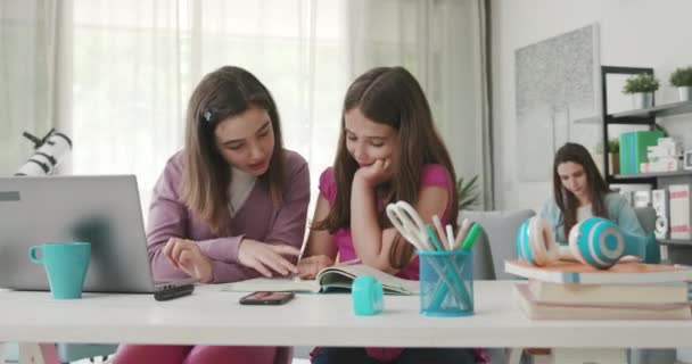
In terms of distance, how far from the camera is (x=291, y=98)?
15.6ft

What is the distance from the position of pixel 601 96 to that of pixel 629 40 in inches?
14.6

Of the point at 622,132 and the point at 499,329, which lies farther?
the point at 622,132

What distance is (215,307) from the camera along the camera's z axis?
0.99m

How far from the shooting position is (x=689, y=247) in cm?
346

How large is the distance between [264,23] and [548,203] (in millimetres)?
2220

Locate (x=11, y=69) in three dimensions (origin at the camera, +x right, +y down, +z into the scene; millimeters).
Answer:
(-1996, -670, 4246)

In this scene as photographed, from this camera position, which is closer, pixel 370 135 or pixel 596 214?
pixel 370 135

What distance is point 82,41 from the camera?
4.41m

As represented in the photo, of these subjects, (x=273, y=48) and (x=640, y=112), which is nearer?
(x=640, y=112)

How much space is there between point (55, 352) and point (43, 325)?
0.27m

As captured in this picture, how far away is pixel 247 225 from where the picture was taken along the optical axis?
1626 mm

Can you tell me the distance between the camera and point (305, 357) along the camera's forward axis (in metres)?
2.84

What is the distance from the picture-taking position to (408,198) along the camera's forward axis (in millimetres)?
1404

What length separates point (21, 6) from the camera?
4266 mm

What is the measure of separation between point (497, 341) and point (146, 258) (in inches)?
23.7

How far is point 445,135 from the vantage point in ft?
16.6

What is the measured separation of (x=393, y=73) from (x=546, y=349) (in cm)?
75

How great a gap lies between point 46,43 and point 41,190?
3.51m

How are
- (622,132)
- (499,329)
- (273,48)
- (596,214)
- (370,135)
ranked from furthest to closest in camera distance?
(273,48) > (622,132) > (596,214) > (370,135) > (499,329)

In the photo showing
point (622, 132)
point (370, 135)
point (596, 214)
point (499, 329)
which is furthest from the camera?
point (622, 132)

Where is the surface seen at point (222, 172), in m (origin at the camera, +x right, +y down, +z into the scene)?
(-0.28, -0.02, 1.61)

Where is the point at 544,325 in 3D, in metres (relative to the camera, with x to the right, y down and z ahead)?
(0.22, 0.16, 0.80)
